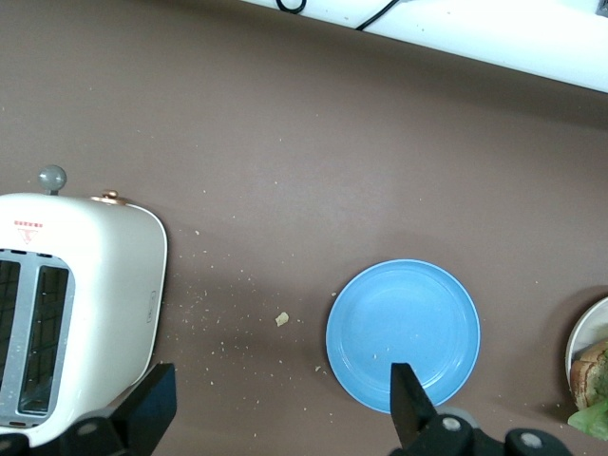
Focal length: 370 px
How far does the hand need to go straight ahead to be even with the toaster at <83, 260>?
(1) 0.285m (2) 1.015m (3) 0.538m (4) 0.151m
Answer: 4
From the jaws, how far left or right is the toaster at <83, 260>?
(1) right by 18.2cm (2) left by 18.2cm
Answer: 2
